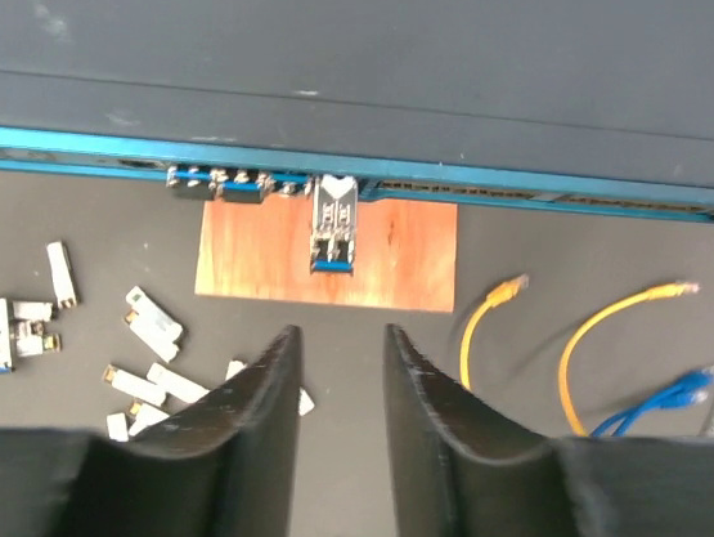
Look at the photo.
What is the depth value of point (510, 219)? Round it.

Approximately 47 centimetres.

Give the depth of point (129, 155) relative to the camera. Round it.

Approximately 14 centimetres.

Next, the distance between point (466, 186) and point (129, 155). Round it.

Approximately 10 centimetres.

